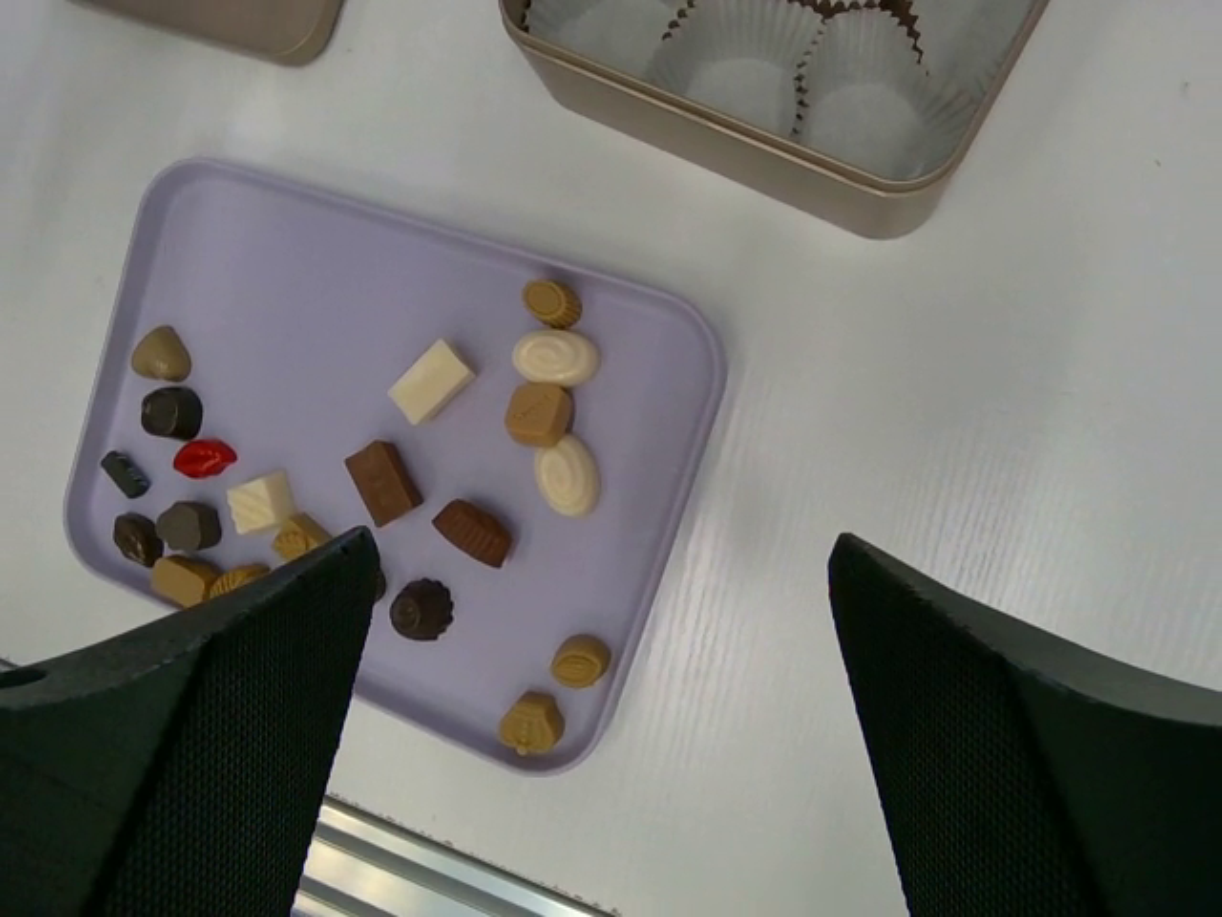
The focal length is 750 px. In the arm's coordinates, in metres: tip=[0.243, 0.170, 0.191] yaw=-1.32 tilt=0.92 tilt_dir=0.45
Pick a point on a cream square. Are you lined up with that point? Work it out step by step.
Cream square: pixel (440, 373)
Going straight down, the gripper lands at: (712, 509)
Offset right in the picture: about -0.118 m
Offset up in the picture: about 0.059 m
Picture right, in the arm's axes = (cos(yaw), sin(yaw)) = (cos(-1.32), sin(-1.32)) = (0.248, -0.969)
Picture up, in the arm's axes = (-sin(yaw), cos(yaw)) = (0.969, 0.248)
Move = offset right * picture right + offset up * picture up = -0.118 * (0.248, -0.969) + 0.059 * (0.969, 0.248) = (0.028, 0.129) m
New position = tip + move = (0.243, 0.170) + (0.028, 0.129) = (0.271, 0.299) m
Length of the move = sqrt(0.028^2 + 0.129^2) = 0.132 m
Lined up (within 0.02 m)? 0.132 >= 0.02, so no
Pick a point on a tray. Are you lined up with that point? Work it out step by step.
Tray: pixel (302, 295)
Going straight down, the gripper lands at: (712, 509)
Offset right in the picture: about -0.200 m
Offset up in the picture: about 0.103 m
Picture right, in the arm's axes = (cos(yaw), sin(yaw)) = (cos(-1.32), sin(-1.32)) = (0.248, -0.969)
Picture up, in the arm's axes = (-sin(yaw), cos(yaw)) = (0.969, 0.248)
Move = offset right * picture right + offset up * picture up = -0.200 * (0.248, -0.969) + 0.103 * (0.969, 0.248) = (0.050, 0.219) m
New position = tip + move = (0.243, 0.170) + (0.050, 0.219) = (0.293, 0.389) m
Length of the move = sqrt(0.050^2 + 0.219^2) = 0.225 m
Lined up (within 0.02 m)? 0.225 >= 0.02, so no
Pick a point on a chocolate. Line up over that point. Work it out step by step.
Chocolate: pixel (172, 411)
Going straight down, the gripper lands at: (712, 509)
Offset right in the picture: about -0.264 m
Offset up in the picture: about 0.045 m
Picture right, in the arm's axes = (cos(yaw), sin(yaw)) = (cos(-1.32), sin(-1.32)) = (0.248, -0.969)
Picture up, in the arm's axes = (-sin(yaw), cos(yaw)) = (0.969, 0.248)
Move = offset right * picture right + offset up * picture up = -0.264 * (0.248, -0.969) + 0.045 * (0.969, 0.248) = (-0.022, 0.267) m
New position = tip + move = (0.243, 0.170) + (-0.022, 0.267) = (0.221, 0.437) m
Length of the move = sqrt((-0.022)^2 + 0.267^2) = 0.268 m
Already lined up (within 0.02 m)? 0.268 >= 0.02, so no
